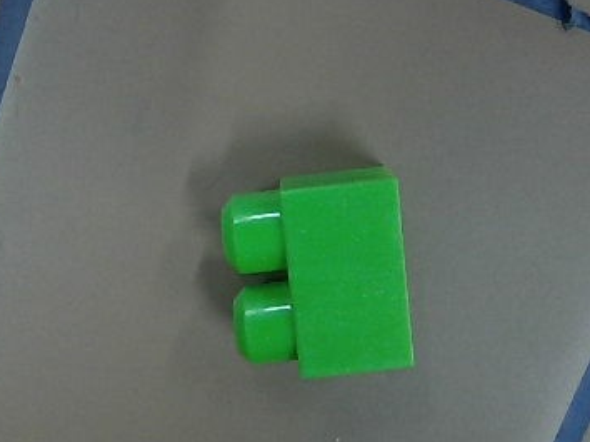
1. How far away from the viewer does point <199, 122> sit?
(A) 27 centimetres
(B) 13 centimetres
(A) 27 centimetres
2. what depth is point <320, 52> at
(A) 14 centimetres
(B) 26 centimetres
(B) 26 centimetres
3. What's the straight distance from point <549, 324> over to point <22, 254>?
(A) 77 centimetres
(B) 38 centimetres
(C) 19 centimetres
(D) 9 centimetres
(C) 19 centimetres
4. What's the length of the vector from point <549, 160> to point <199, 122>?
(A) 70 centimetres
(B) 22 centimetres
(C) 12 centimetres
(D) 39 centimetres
(C) 12 centimetres
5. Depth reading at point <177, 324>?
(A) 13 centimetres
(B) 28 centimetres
(B) 28 centimetres
